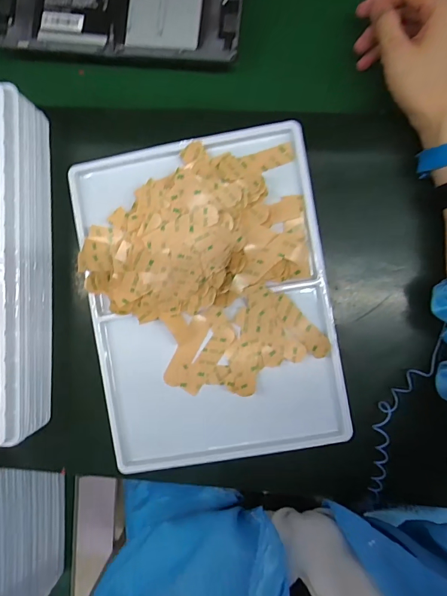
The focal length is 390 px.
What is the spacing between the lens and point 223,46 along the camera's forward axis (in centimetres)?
39.2

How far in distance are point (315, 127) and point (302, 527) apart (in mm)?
385

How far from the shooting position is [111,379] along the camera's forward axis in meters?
0.408

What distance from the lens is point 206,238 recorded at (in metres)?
0.386

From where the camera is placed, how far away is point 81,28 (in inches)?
15.77

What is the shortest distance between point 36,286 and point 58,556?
0.490 metres

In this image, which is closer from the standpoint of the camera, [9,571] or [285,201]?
[285,201]

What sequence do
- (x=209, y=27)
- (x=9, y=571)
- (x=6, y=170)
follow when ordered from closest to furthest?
(x=6, y=170) < (x=209, y=27) < (x=9, y=571)

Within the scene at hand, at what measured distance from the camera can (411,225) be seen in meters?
0.395

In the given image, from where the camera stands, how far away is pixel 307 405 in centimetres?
39.2

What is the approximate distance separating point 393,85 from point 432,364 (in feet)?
0.878

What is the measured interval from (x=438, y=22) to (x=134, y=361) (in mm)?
413

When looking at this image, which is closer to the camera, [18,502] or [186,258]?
[186,258]

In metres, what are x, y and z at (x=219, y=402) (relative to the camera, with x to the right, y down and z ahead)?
(-0.004, 0.110, 0.410)

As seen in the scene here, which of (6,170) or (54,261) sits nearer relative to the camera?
(6,170)

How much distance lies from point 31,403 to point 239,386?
0.205 meters

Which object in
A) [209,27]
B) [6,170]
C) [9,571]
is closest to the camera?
[6,170]

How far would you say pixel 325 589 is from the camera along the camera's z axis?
24.9 cm

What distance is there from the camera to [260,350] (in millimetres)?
403

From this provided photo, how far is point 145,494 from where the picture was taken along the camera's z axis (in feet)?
1.642

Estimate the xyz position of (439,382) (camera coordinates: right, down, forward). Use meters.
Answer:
(0.203, 0.080, 0.375)

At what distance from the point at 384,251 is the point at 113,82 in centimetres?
34.2

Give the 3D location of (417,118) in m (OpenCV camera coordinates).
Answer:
(0.174, -0.161, 0.357)
